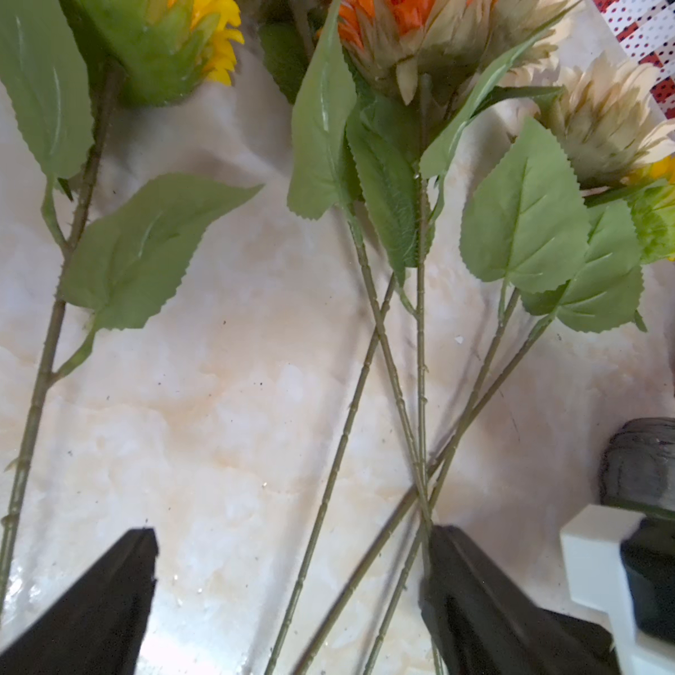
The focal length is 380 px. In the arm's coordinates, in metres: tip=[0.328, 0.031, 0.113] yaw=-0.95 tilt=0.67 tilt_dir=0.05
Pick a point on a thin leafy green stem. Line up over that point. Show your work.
Thin leafy green stem: pixel (373, 343)
Where the gripper would land: (210, 457)
Error right in the picture ~ 0.096 m
Error up in the picture ~ 0.055 m
Picture right, in the arm's axes = (cos(yaw), sin(yaw)) = (cos(-0.95), sin(-0.95)) = (0.582, -0.813)
Picture up, in the arm's axes = (-sin(yaw), cos(yaw)) = (0.813, 0.582)
Move = error right * picture right + error up * picture up = 0.096 * (0.582, -0.813) + 0.055 * (0.813, 0.582) = (0.101, -0.046) m
Target = tip + move = (0.328, 0.031) + (0.101, -0.046) = (0.429, -0.015) m
Length of the move = sqrt(0.101**2 + (-0.046)**2) = 0.111 m
Lined up already (within 0.02 m)? 0.111 >= 0.02, so no
